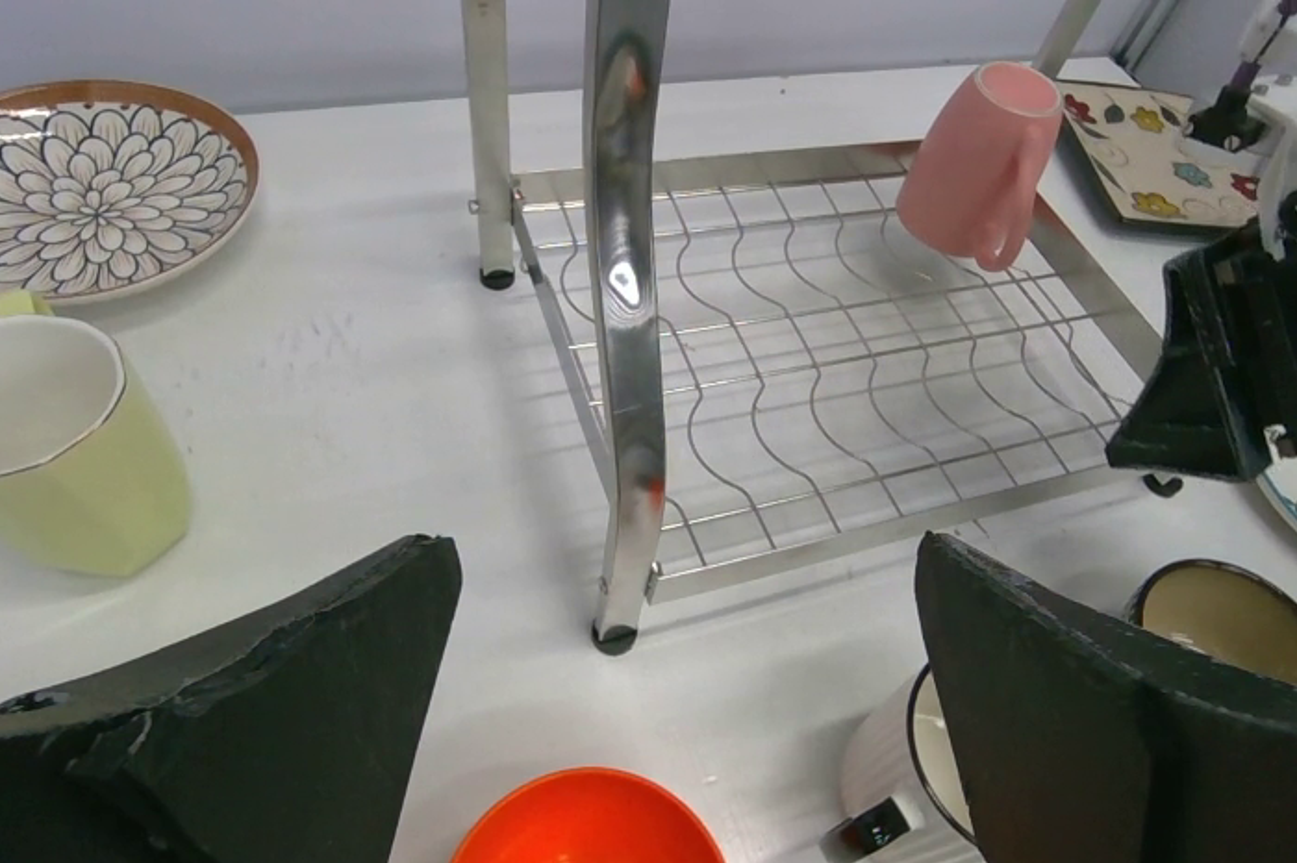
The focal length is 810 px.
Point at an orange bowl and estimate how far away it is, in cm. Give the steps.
Position in the image: (588, 836)
Edges: (473, 827), (705, 827)
Size in pixels = 705 - 473 = 232 px
Physical size ≈ 9.0 cm
Distance from the camera = focal length * physical size / size in pixels = 810 * 9.0 / 232 = 31.4 cm
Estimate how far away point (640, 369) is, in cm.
27.4
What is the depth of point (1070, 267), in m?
0.55
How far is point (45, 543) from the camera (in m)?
0.34
